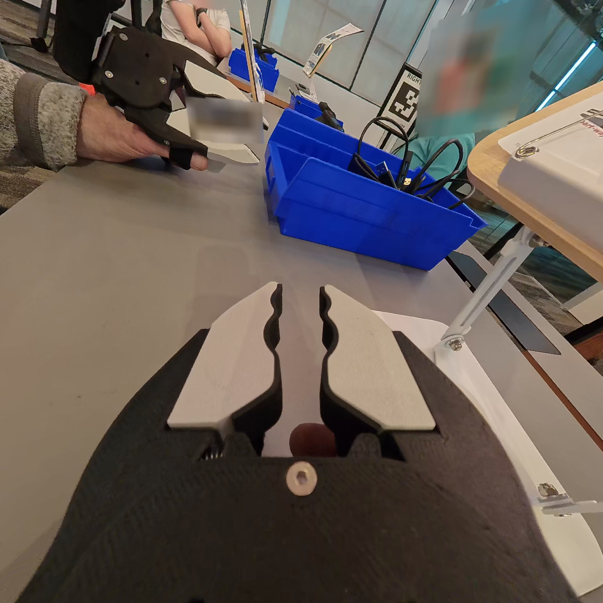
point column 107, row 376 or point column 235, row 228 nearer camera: Point column 107, row 376.
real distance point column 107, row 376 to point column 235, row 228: 203 mm.
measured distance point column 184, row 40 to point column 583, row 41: 6145 mm.
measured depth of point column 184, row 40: 1552 mm.
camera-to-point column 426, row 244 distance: 375 mm.
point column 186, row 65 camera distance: 250 mm.
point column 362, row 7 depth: 3615 mm.
